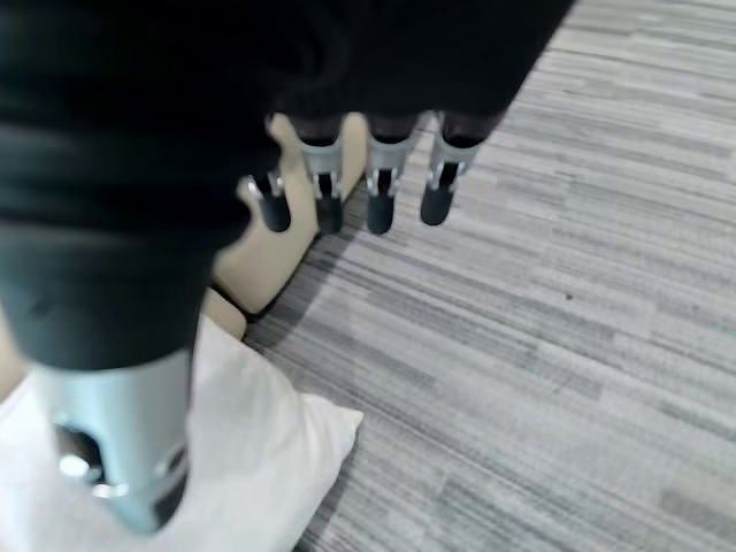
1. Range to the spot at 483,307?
Around 602 mm.
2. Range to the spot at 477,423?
Around 518 mm.
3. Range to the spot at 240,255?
Around 542 mm.
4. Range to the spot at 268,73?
Around 54 mm.
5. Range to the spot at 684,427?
Around 463 mm.
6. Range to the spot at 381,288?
Around 659 mm.
